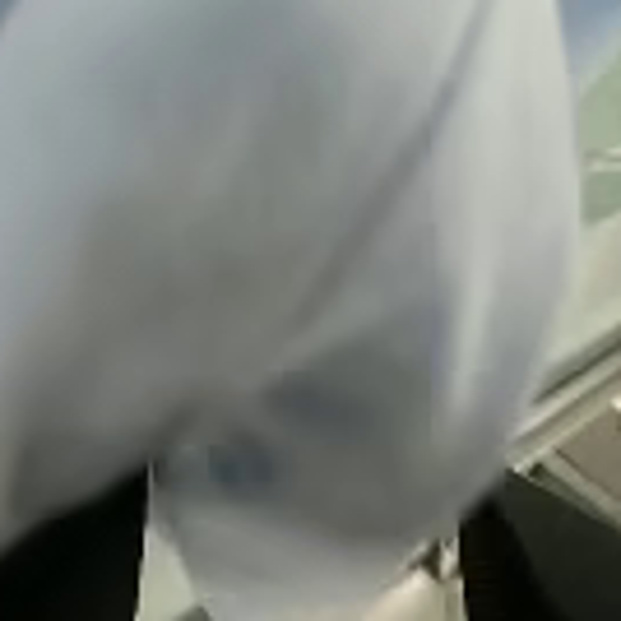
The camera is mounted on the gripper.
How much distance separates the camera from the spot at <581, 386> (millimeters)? ~350 millimeters
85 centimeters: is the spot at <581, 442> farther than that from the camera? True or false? false
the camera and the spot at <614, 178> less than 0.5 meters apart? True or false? true
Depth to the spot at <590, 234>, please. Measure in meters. ~0.309 meters
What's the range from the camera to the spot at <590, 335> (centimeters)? ~33.8 centimeters
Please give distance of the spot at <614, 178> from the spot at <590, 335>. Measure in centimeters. ~5.5 centimeters
